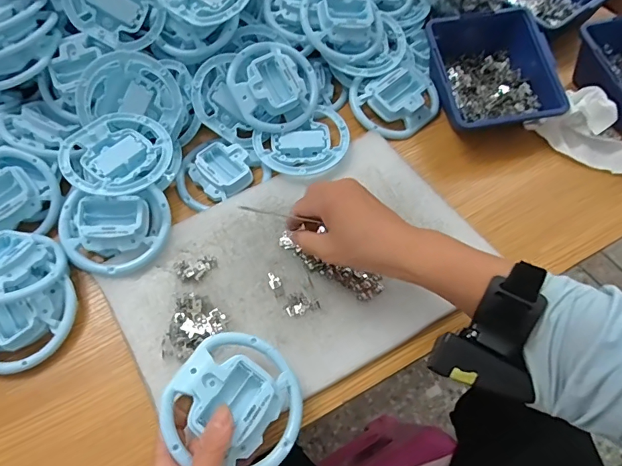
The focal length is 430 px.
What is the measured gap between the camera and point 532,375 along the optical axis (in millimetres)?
305

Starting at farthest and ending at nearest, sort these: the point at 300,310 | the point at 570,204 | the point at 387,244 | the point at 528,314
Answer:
the point at 570,204, the point at 300,310, the point at 387,244, the point at 528,314

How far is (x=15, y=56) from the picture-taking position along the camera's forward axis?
0.422m

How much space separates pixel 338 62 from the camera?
50.1 cm

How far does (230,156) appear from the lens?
0.464 meters

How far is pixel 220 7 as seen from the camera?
45.8 cm

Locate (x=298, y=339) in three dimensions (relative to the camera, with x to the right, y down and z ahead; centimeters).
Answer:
(-1.2, 9.4, 37.6)

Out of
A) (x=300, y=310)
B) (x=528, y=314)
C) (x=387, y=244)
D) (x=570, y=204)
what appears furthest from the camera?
(x=570, y=204)

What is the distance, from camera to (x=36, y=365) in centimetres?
36.1

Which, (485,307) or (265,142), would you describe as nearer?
(485,307)

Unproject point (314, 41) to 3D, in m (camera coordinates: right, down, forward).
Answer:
(0.003, -0.218, 0.489)

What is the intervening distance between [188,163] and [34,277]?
0.629 ft

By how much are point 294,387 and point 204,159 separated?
263 mm

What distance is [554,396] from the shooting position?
0.305 metres

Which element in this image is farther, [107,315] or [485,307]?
[107,315]

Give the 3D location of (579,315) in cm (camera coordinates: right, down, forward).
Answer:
(16.7, 5.1, 28.3)

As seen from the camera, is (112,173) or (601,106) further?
(601,106)

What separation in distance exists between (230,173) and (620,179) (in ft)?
1.338

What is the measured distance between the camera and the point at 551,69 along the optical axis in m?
0.475

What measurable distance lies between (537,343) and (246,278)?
0.238 metres

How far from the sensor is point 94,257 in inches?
16.21

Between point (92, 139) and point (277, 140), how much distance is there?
7.61 inches

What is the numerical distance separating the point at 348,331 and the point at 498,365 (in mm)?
119
